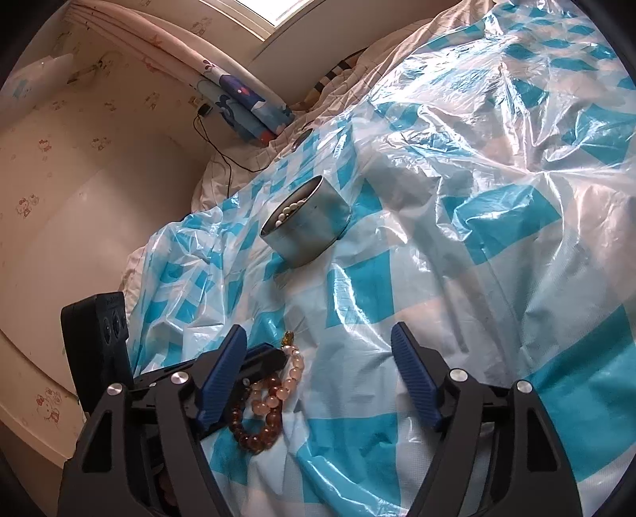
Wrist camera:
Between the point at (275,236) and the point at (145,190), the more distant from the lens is the point at (145,190).
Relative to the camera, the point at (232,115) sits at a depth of 828 mm.
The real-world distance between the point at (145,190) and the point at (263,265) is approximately 1012 mm.
